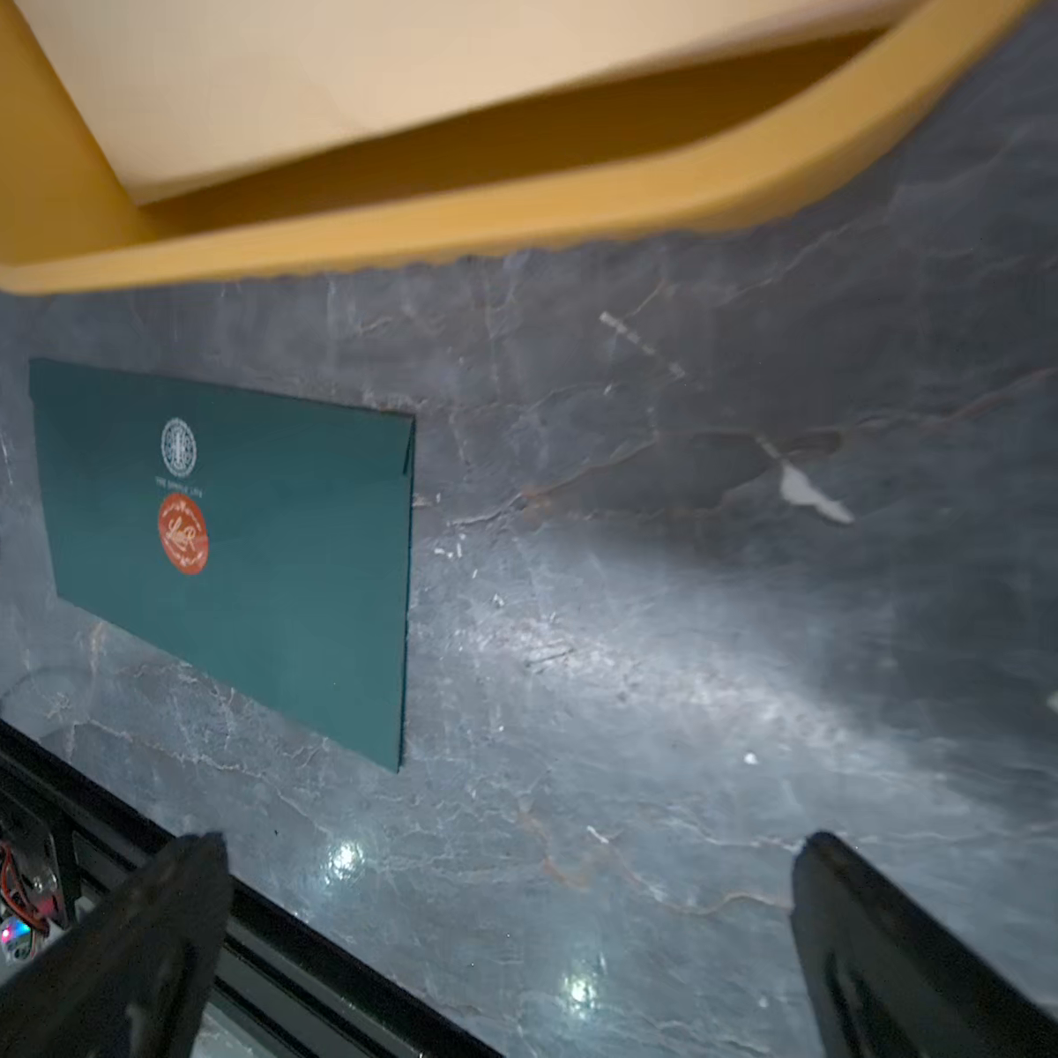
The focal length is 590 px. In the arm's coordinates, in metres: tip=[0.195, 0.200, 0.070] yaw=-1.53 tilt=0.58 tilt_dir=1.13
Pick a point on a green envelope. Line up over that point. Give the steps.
Green envelope: pixel (262, 585)
Where the gripper would land: (641, 694)
Error right in the image ≈ -0.142 m
Error up in the image ≈ 0.004 m
Image right, in the arm's axes = (cos(yaw), sin(yaw)) = (cos(-1.53), sin(-1.53)) = (0.041, -0.999)
Image up, in the arm's axes = (-sin(yaw), cos(yaw)) = (0.999, 0.041)
Move = error right × image right + error up × image up = -0.142 × (0.041, -0.999) + 0.004 × (0.999, 0.041) = (-0.002, 0.142) m
Goal = tip + move = (0.195, 0.200) + (-0.002, 0.142) = (0.193, 0.342) m
Length of the move = √((-0.002)² + 0.142²) = 0.142 m
Lined up already (within 0.02 m)? 0.142 ≥ 0.02, so no
